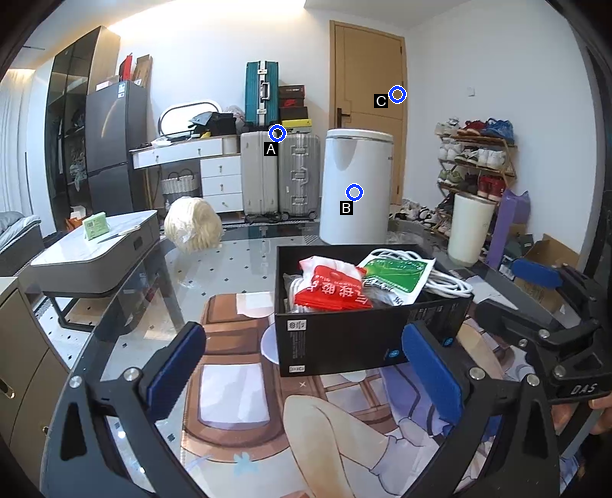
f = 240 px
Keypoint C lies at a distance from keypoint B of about 2656 mm.
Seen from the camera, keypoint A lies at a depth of 1782 mm.
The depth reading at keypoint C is 2115 mm.
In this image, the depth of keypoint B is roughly 399 mm.
